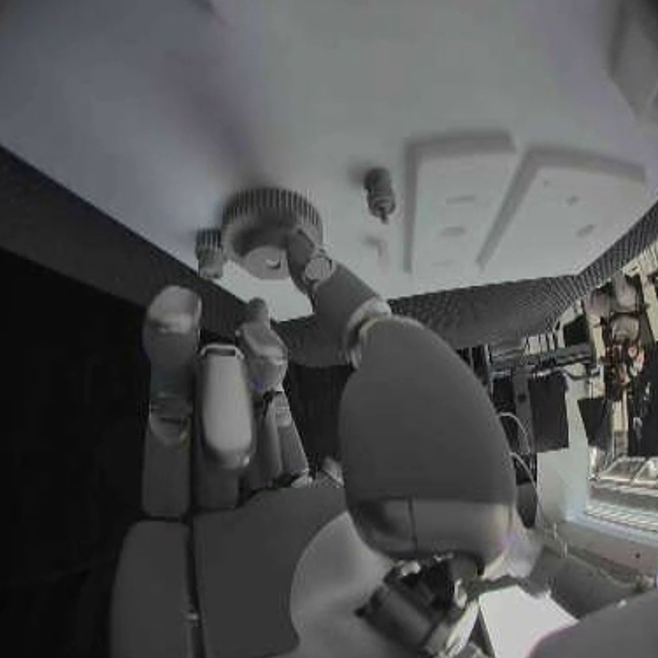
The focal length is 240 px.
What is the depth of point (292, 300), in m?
0.24
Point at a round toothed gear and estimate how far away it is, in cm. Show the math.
Location: (257, 223)
Opposite edges: (271, 188), (271, 278)
Apparent size = 278 - 188 = 90 px
Actual size ≈ 4.6 cm
Depth = focal length · actual size / apparent size = 240 · 4.6 / 90 = 12.3 cm
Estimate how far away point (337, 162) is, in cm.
9.7
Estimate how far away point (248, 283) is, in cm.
20.3
